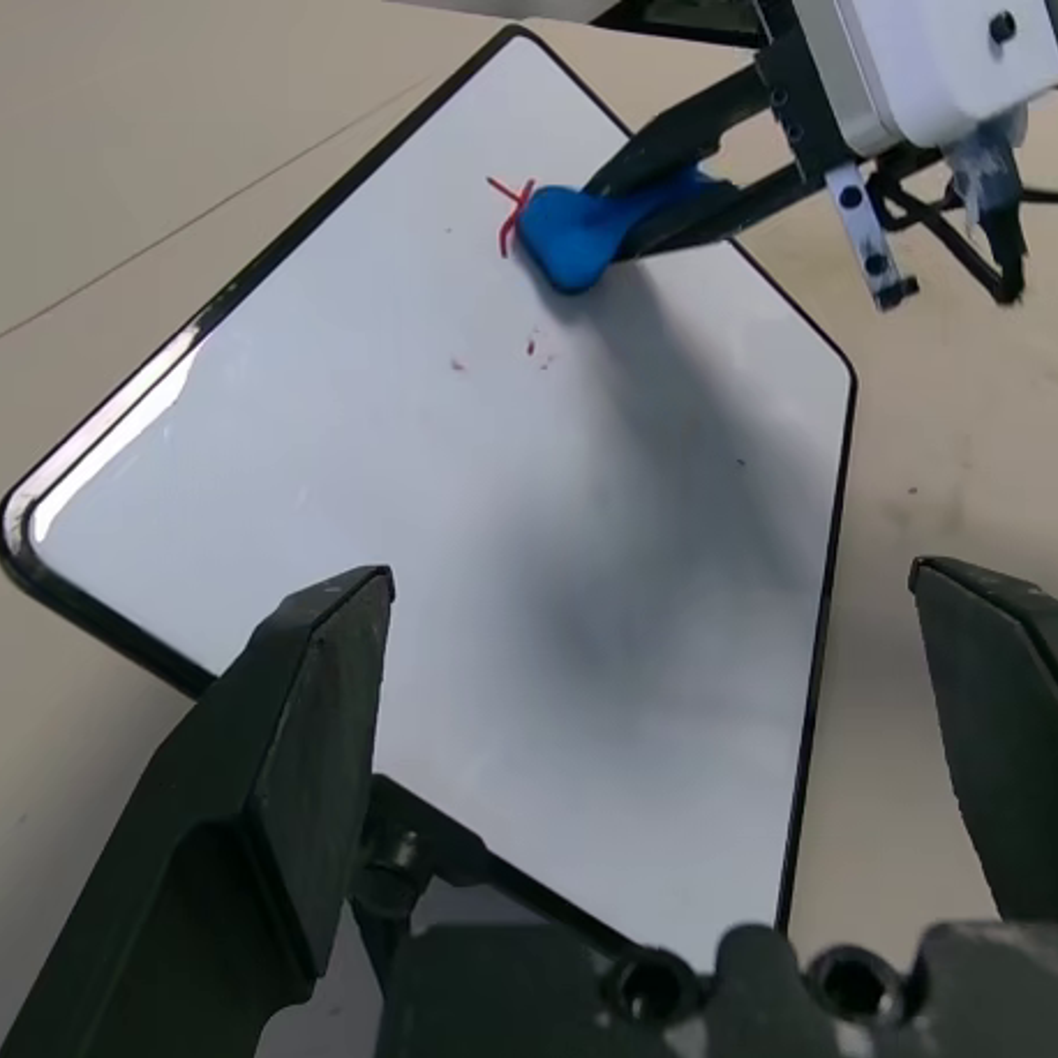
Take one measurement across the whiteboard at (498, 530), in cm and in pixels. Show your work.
True span ~ 20.0 cm
Endpoints: (248, 271), (794, 836)
Span in the image = sqrt((794 - 248)**2 + (836 - 271)**2) = 786 px
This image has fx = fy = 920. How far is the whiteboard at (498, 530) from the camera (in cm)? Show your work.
Distance = focal length * true span / span in the image = 920 * 20.0 / 786 = 23.4 cm
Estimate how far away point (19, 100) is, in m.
0.593
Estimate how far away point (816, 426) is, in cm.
35.3
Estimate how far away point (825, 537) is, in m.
0.328
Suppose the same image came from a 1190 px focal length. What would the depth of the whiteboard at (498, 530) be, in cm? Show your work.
Distance = focal length * true span / span in the image = 1190 * 20.0 / 786 = 30.3 cm
